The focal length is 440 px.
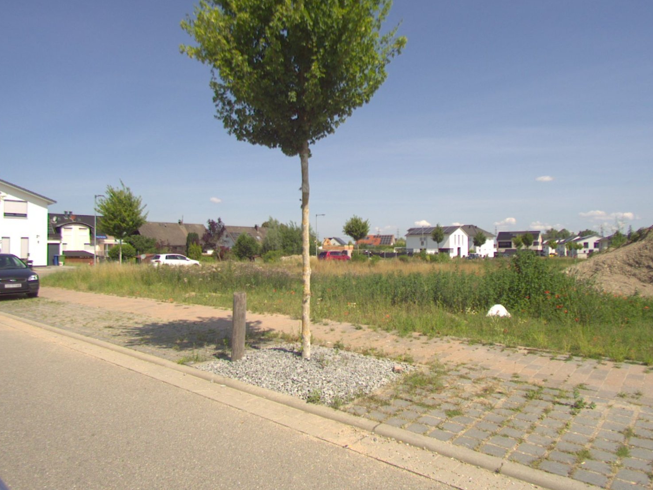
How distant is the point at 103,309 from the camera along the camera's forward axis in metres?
11.3

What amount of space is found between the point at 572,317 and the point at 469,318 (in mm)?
1992

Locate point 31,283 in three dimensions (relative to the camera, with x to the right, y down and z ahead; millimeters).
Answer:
(-9428, 1195, 13948)

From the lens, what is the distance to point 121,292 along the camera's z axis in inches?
612

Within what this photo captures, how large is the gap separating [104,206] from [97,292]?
704 inches

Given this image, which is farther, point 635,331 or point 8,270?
point 8,270

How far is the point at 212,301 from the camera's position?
12222 millimetres

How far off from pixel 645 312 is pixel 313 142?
287 inches

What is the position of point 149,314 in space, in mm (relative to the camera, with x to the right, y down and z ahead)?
(-4142, 1567, 10225)

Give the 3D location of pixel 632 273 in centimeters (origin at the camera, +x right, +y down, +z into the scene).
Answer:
(696, 63, 1015)

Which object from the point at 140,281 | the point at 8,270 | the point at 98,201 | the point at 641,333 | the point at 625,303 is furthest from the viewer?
the point at 98,201

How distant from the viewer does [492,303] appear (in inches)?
373

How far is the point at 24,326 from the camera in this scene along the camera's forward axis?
9.26 meters

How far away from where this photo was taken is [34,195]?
3725 centimetres

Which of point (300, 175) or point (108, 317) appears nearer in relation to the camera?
point (300, 175)

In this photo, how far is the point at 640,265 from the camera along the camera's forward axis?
10135mm

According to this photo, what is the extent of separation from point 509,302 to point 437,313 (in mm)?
1632

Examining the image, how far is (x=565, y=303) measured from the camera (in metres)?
8.82

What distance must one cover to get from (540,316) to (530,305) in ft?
1.58

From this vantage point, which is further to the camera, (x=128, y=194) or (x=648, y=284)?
(x=128, y=194)

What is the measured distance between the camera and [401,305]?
374 inches

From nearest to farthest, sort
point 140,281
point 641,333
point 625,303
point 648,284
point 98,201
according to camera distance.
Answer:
1. point 641,333
2. point 625,303
3. point 648,284
4. point 140,281
5. point 98,201

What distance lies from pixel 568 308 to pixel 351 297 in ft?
15.0
